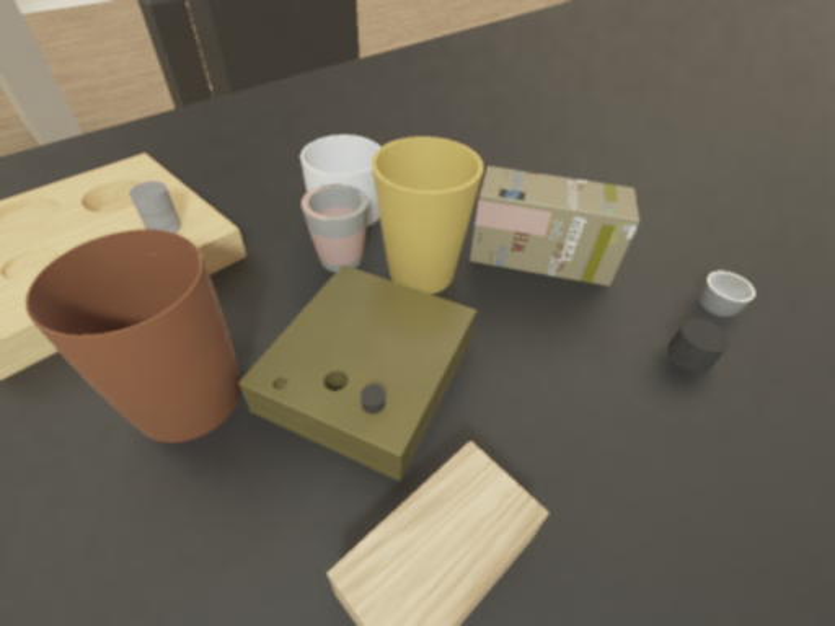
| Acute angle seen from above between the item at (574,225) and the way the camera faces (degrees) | 78° |
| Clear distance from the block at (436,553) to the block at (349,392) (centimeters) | 2 cm |
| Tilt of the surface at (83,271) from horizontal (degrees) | 89° |
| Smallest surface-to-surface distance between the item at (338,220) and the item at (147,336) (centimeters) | 8 cm |
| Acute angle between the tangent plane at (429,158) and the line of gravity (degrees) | 7° |
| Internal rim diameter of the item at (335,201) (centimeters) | 4 cm |
